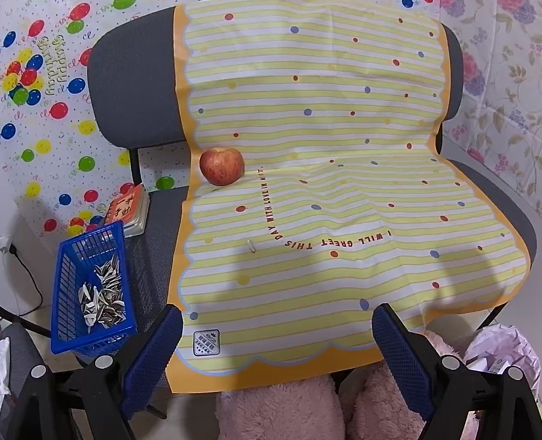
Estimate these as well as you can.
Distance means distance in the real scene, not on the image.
est. distance pixel (422,356) to pixel (85,98): 27.2 inches
est. distance pixel (440,430) to pixel (165,142): 21.4 inches
est. distance pixel (210,112) to pixel (173,126): 3.0 inches
measured depth of pixel (210,112): 17.3 inches
pixel (422,356)/pixel (85,98) closer to camera: pixel (422,356)
pixel (258,382) depth from viewpoint: 9.1 inches
pixel (173,126) vs pixel (440,430) farther: pixel (173,126)
